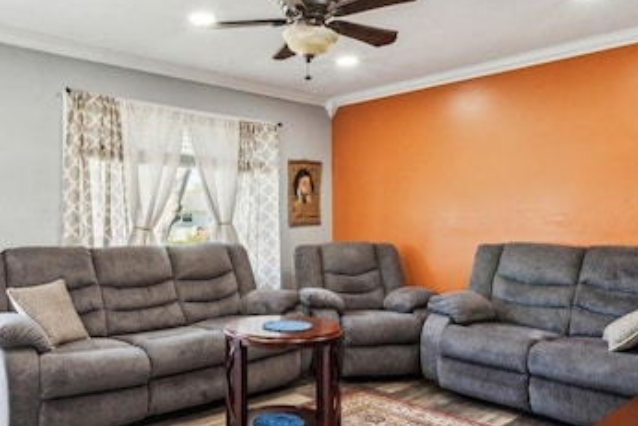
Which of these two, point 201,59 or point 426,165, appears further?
point 426,165

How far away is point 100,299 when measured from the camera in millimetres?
3609

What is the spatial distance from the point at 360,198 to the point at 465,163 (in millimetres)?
1146

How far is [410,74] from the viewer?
16.5 feet

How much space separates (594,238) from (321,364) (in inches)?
98.6

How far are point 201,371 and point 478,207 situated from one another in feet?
8.80

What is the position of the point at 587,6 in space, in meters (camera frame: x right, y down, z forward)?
(1.55, -1.22, 3.61)

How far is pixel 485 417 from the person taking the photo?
3648 mm

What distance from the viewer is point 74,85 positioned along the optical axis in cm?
389

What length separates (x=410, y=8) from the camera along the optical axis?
345cm

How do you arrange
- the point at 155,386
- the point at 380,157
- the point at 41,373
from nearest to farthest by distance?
the point at 41,373
the point at 155,386
the point at 380,157

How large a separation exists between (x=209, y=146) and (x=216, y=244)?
0.89m

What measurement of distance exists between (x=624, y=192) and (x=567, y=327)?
1.01 meters

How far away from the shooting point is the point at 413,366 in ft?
14.4

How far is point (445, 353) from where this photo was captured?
13.2 ft

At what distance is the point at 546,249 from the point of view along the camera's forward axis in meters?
4.35

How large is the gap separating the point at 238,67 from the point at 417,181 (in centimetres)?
190

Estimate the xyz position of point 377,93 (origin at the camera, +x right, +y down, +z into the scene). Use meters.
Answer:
(0.52, -1.14, 5.49)

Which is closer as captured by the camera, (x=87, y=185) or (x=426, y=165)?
(x=87, y=185)

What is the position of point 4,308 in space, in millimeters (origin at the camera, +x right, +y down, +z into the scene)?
(-1916, 584, 3167)

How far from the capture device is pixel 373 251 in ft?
17.0

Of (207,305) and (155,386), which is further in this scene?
(207,305)

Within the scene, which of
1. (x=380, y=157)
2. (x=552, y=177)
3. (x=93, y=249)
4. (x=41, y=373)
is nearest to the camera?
(x=41, y=373)
